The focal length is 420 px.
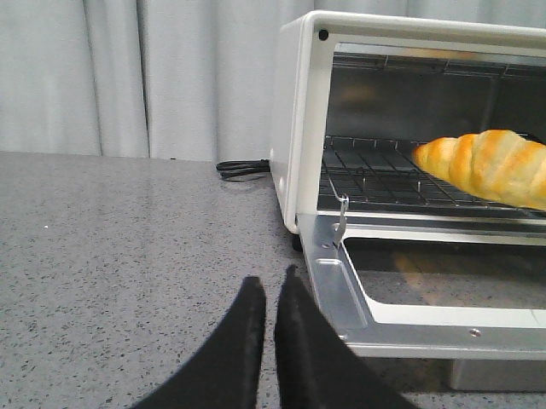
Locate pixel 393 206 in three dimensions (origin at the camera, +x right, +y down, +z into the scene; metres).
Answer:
(0.107, 0.017, 0.375)

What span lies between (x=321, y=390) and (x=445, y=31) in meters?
0.31

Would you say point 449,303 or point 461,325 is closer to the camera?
point 461,325

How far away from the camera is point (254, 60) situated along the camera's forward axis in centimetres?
64.9

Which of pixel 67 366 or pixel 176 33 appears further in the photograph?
pixel 176 33

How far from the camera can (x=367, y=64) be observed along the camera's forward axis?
0.39 m

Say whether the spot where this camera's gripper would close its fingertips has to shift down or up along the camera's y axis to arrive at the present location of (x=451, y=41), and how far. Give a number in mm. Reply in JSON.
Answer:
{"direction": "up", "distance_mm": 144}

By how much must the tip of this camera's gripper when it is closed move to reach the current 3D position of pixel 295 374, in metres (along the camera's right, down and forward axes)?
(0.004, 0.000, -0.042)

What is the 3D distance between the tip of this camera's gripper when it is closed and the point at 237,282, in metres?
0.22

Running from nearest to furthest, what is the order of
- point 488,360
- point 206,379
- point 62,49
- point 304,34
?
1. point 206,379
2. point 488,360
3. point 304,34
4. point 62,49

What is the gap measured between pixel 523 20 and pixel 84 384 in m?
0.77

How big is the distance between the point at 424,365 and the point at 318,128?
182mm

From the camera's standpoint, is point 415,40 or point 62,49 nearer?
point 415,40

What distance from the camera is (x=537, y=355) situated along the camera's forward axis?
218mm

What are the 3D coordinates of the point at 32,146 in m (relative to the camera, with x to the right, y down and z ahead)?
(-0.368, -0.062, 0.650)

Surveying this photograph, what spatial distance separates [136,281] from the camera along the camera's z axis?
0.32 m

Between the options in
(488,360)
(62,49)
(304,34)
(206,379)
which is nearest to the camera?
(206,379)

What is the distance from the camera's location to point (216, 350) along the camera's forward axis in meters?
0.07

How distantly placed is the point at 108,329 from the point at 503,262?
33.9 centimetres

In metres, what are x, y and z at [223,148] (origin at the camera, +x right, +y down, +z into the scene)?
(-0.081, -0.064, 0.690)

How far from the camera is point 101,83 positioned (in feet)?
2.04

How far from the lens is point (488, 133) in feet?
1.08

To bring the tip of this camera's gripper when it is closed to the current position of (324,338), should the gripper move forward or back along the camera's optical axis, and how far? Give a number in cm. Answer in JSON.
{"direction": "back", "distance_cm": 3.5}

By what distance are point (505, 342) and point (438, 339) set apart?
3.5cm

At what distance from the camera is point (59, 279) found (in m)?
0.32

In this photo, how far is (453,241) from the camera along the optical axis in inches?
13.58

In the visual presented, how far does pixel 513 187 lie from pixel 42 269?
362mm
